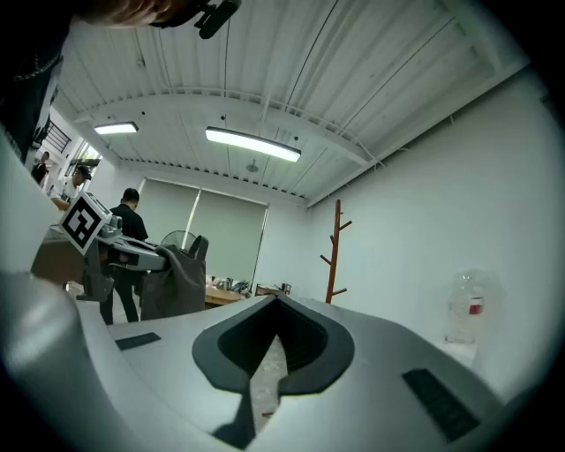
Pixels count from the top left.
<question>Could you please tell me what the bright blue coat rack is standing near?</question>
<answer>The coat rack is actually reddish-brown rather than blue, and it stands near a white wall.</answer>
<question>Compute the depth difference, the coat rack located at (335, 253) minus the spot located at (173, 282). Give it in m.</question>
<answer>0.57 metres</answer>
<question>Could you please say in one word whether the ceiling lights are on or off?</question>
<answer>On</answer>
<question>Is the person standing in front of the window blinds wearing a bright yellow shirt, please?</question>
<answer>No, that person is wearing a dark shirt.</answer>
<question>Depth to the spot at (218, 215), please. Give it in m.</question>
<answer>2.88 metres</answer>
